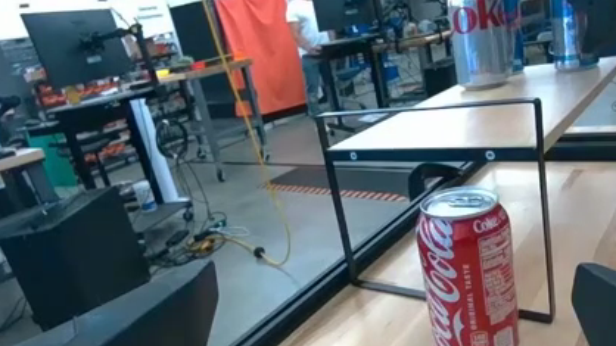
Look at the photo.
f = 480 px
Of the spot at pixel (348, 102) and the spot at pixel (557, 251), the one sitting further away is the spot at pixel (348, 102).
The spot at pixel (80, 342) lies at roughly seven centimetres from the camera.
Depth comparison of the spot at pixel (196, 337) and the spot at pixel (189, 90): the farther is the spot at pixel (189, 90).
